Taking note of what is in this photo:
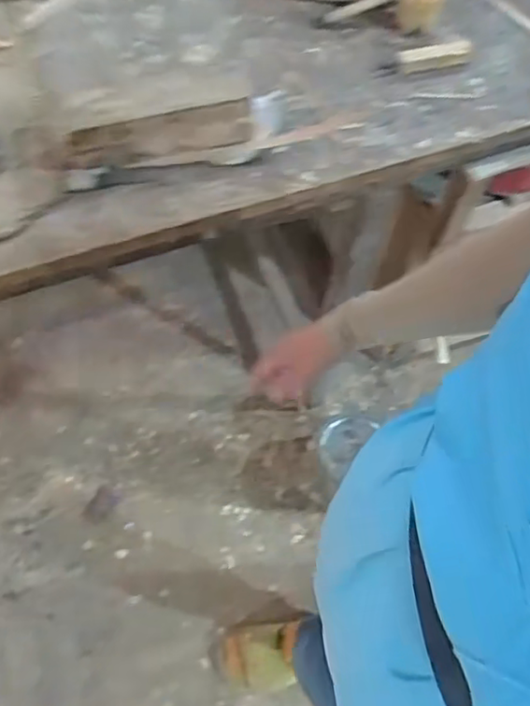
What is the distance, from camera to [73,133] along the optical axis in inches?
24.83

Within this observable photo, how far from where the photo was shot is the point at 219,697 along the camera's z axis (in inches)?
46.82

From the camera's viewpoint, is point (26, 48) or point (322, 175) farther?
point (26, 48)

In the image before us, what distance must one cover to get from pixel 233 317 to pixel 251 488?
0.44 metres

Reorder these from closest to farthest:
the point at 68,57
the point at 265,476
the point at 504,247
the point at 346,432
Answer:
the point at 504,247, the point at 68,57, the point at 346,432, the point at 265,476

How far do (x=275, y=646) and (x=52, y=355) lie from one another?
2.828 feet

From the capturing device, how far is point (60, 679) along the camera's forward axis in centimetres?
119.5

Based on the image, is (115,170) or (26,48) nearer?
(115,170)

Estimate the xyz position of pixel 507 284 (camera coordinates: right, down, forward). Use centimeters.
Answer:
(19.9, -5.8, 50.4)

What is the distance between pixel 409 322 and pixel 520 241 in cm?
11.6

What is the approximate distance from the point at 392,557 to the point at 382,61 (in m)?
0.66

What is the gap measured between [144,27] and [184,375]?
2.785 feet

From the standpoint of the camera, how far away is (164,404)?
1.45 metres

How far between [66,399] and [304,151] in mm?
946

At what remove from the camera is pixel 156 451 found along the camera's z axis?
138.7 cm

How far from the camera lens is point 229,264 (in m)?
1.57

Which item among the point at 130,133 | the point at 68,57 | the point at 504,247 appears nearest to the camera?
the point at 504,247

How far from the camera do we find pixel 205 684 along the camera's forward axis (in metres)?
1.20

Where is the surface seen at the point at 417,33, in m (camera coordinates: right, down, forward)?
(0.204, -0.431, 0.793)

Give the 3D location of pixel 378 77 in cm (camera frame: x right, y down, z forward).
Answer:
(14.5, -35.9, 76.6)

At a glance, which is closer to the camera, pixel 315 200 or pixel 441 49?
pixel 315 200

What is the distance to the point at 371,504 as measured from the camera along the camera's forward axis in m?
0.40

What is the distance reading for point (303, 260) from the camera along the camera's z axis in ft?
5.37
